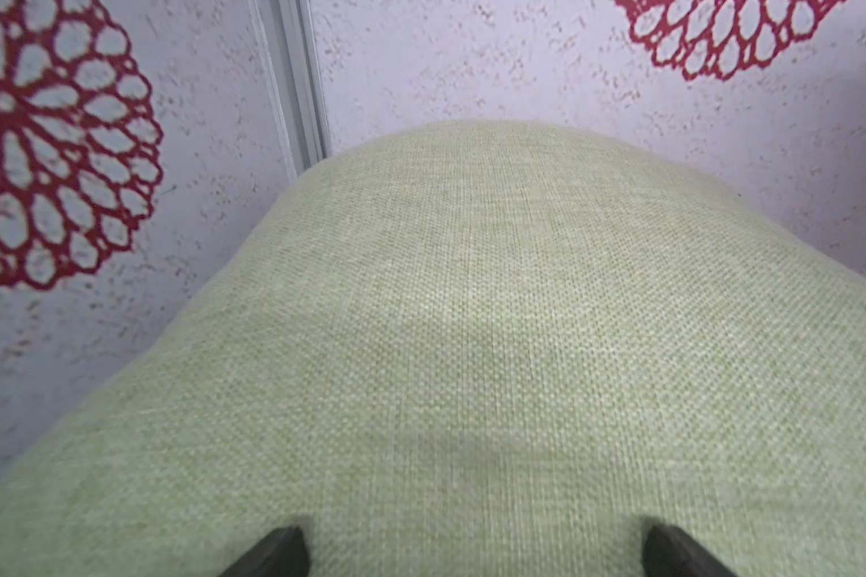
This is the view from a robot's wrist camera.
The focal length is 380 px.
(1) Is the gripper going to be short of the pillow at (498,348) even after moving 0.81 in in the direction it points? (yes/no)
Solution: yes
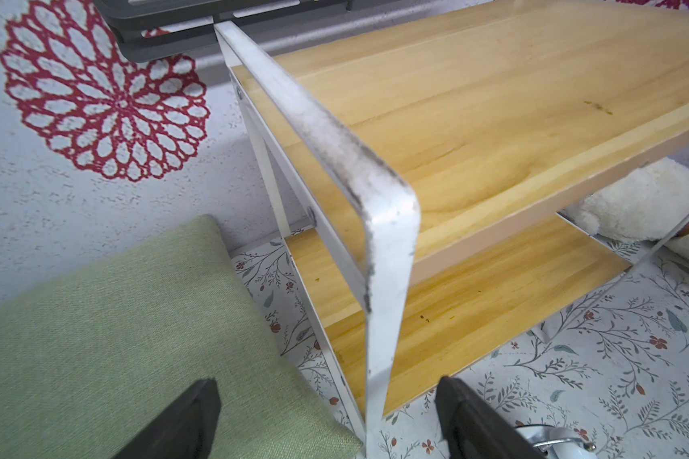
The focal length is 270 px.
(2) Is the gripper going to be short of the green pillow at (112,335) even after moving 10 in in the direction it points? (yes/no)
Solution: no
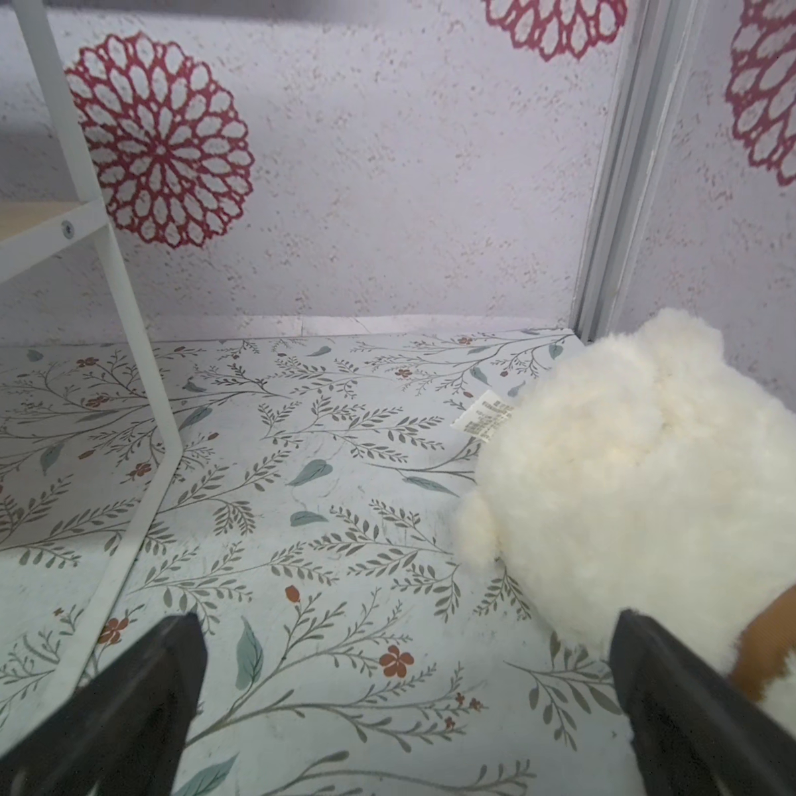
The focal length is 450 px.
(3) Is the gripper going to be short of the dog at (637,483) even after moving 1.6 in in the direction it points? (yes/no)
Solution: yes
